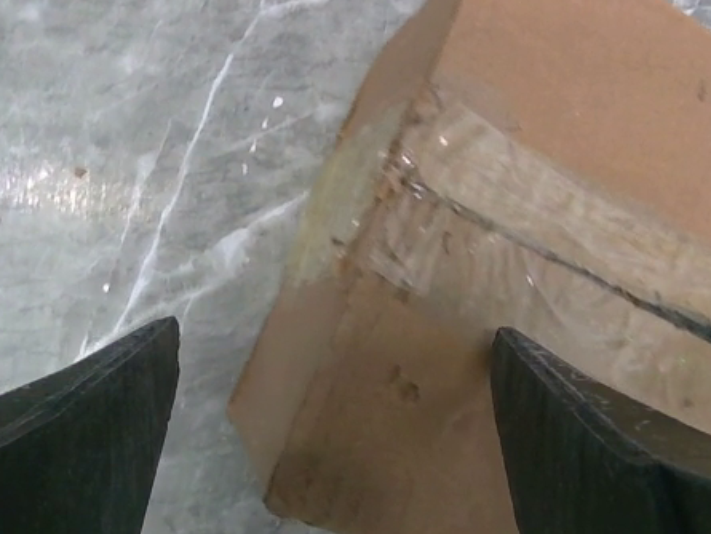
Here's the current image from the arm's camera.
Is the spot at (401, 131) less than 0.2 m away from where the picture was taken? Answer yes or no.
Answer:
yes
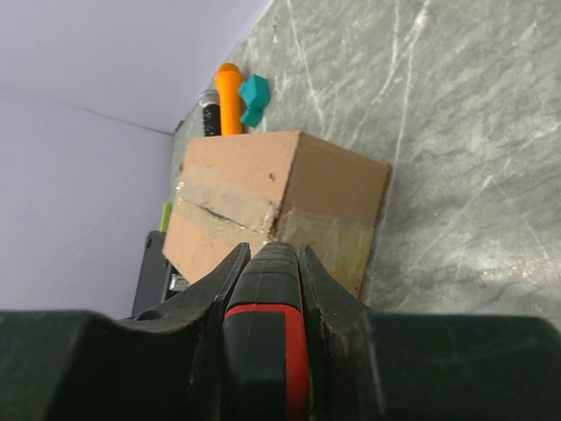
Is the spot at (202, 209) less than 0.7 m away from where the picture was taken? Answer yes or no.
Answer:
yes
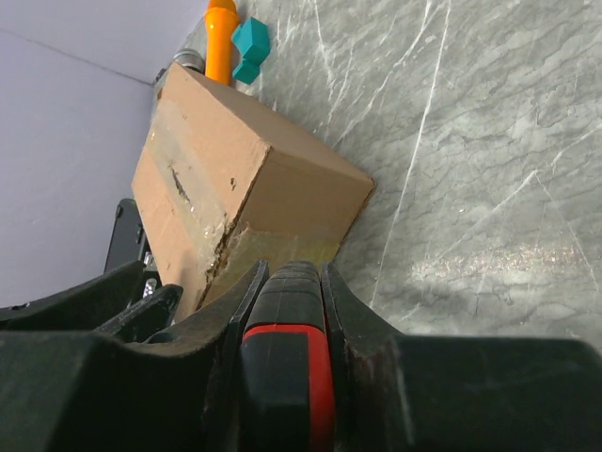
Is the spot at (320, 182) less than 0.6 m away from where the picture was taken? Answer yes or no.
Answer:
yes
